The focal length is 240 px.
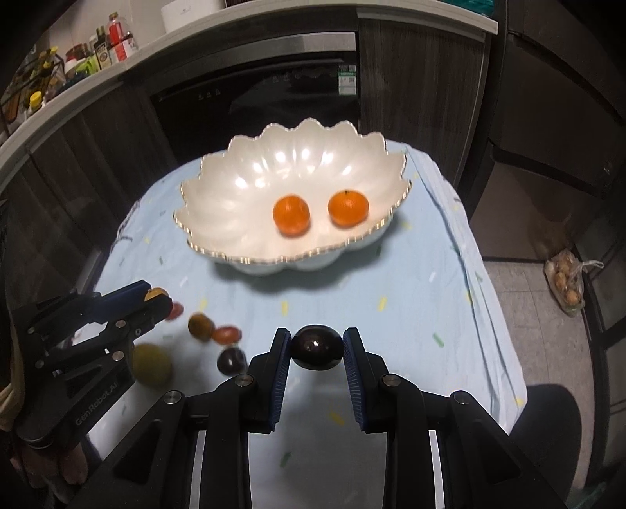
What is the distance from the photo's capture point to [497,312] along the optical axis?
0.20 metres

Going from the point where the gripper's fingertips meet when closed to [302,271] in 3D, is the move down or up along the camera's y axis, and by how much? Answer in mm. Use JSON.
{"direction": "up", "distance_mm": 35}

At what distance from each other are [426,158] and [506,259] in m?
0.73

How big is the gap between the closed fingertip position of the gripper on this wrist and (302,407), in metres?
0.10

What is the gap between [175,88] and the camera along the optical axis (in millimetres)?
432

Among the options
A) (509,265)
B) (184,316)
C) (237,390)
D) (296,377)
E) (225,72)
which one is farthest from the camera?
(509,265)

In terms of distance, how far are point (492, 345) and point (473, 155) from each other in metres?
0.60

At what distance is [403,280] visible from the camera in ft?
0.78

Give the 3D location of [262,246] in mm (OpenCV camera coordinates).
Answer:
(-64, -27, 276)

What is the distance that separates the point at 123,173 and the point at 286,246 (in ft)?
1.94

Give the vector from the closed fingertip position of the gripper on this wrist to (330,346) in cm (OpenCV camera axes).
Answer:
(0.5, 0.1, -1.6)

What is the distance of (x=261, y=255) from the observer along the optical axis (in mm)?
266

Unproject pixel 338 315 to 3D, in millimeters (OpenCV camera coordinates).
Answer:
(21, 44, 227)

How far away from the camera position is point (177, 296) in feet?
0.84

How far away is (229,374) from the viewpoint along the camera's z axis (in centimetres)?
19.2

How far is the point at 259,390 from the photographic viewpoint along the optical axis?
0.235 feet

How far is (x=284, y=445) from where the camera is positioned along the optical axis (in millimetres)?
162

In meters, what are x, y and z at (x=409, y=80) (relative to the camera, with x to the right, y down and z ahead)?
(0.224, -0.458, 0.416)

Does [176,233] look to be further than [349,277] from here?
Yes

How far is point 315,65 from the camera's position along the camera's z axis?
41.4 cm

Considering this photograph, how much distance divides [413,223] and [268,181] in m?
0.22

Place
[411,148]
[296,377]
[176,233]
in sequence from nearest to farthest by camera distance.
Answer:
1. [296,377]
2. [176,233]
3. [411,148]

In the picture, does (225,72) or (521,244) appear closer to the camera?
(225,72)

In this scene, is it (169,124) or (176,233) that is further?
(169,124)

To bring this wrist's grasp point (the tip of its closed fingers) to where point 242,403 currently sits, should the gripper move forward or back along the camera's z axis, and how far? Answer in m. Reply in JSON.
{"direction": "back", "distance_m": 0.065}

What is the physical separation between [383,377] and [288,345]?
0.169 ft

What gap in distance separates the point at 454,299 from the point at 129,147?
815mm
